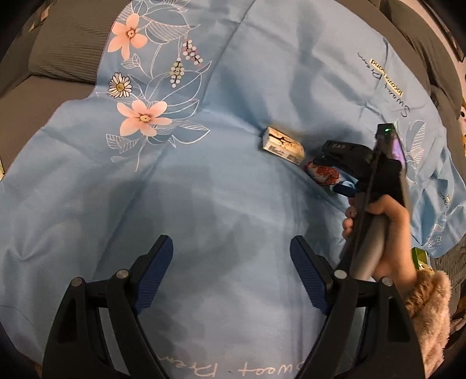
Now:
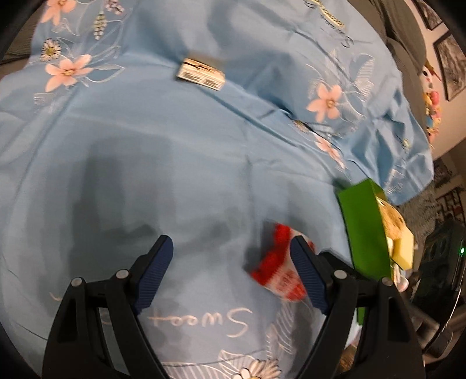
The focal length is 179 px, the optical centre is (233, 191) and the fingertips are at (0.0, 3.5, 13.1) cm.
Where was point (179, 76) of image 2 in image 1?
[265, 148]
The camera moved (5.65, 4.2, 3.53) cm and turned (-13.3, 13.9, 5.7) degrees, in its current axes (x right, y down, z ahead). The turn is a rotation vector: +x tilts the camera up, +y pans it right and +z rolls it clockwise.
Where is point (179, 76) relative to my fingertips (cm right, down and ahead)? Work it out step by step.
Same point in image 1: (265, 148)
Lens distortion: too large to triangulate
Estimated depth ≈ 22.2 cm
Right of the camera ≈ -8.1 cm
Down from the camera ≈ -17.3 cm
Offset = (right, down, depth) - fingertips = (-8.1, -17.3, 22.2) - (0.0, 3.5, 13.1) = (-8.1, -20.8, 9.1) cm
Would the fingertips close on that exact spot? no
